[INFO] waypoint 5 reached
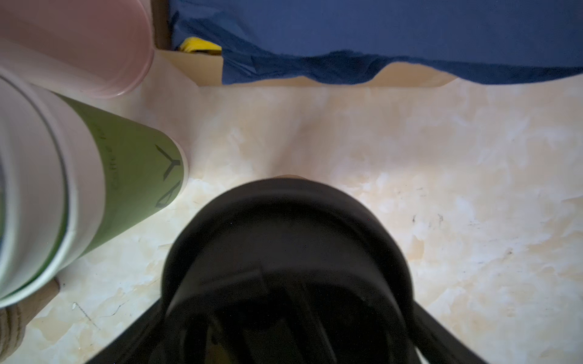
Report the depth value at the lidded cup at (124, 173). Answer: Approx. 10.2 centimetres
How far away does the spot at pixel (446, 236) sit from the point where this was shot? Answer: Approx. 17.9 centimetres
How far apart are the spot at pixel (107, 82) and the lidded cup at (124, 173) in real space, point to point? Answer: Approx. 10.7 centimetres
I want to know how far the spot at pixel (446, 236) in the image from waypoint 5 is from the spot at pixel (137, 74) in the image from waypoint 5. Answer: Approx. 29.7 centimetres
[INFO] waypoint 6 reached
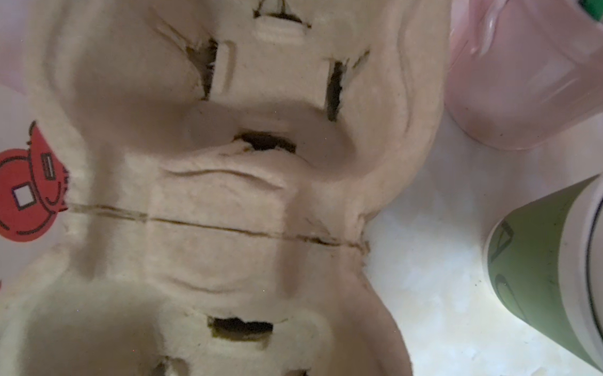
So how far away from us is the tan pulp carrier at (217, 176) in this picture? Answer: Approx. 9.2 centimetres
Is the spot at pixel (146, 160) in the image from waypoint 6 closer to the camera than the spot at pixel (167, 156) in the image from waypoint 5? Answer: Yes
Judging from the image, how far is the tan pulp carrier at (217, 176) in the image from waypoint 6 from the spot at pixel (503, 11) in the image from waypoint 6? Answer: Approx. 12.9 centimetres
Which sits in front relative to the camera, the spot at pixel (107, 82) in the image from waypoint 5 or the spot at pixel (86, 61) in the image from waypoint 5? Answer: The spot at pixel (86, 61) in the image from waypoint 5
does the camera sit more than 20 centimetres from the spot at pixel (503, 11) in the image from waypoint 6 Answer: No
